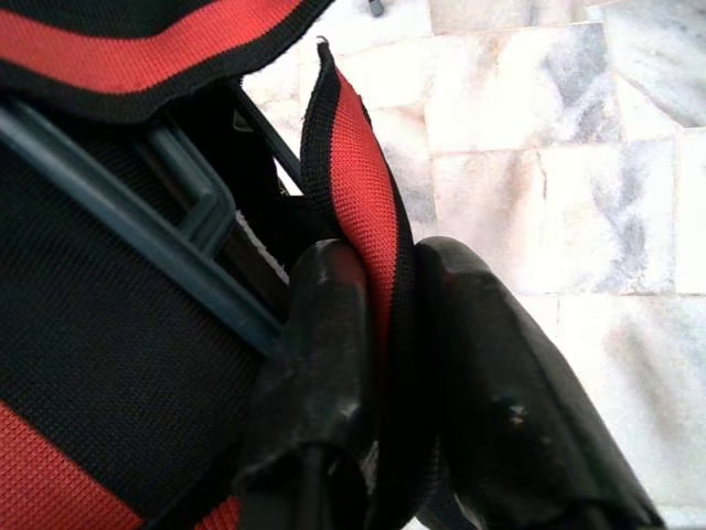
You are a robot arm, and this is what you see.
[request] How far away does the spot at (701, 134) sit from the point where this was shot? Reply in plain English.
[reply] It's 30.8 inches away.
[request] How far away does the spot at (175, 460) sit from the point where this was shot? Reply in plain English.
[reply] It's 3.3 inches away.
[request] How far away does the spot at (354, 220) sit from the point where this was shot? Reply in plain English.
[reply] It's 3.1 inches away.
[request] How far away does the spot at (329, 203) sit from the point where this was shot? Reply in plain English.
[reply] It's 3.2 inches away.
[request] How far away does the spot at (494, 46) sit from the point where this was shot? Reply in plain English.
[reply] It's 34.6 inches away.
